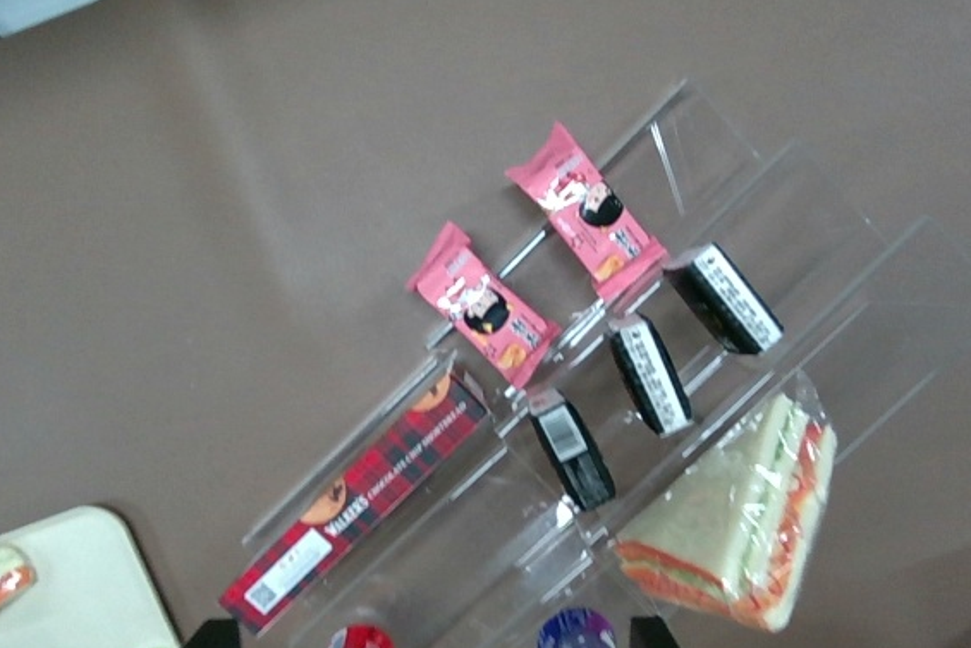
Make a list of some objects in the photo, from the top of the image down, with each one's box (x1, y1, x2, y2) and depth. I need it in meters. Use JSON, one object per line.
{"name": "pink snack packet", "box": [505, 122, 669, 301], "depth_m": 0.470}
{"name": "pink snack packet", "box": [407, 222, 560, 388], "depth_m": 0.482}
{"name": "small black box", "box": [665, 244, 784, 354], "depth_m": 0.402}
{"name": "small black box", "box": [608, 315, 693, 435], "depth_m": 0.410}
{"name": "red plaid cookie box", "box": [220, 370, 488, 634], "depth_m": 0.449}
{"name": "small black box", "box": [529, 390, 615, 510], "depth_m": 0.417}
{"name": "wrapped sandwich roll", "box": [615, 394, 837, 631], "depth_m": 0.330}

